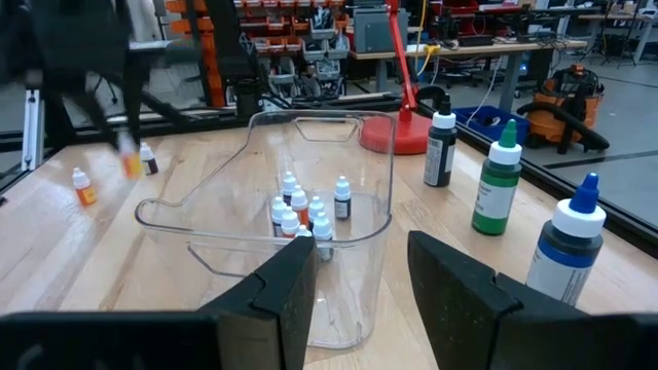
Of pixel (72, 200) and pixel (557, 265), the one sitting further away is pixel (72, 200).
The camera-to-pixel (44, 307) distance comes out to 11.2 in.
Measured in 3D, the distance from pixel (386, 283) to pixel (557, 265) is 5.2 in.
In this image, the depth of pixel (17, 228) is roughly 15.5 in.
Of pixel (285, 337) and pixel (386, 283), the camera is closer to pixel (285, 337).
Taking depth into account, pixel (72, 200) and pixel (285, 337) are 20.4 in apart.
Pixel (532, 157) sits 82.4 in from the camera.
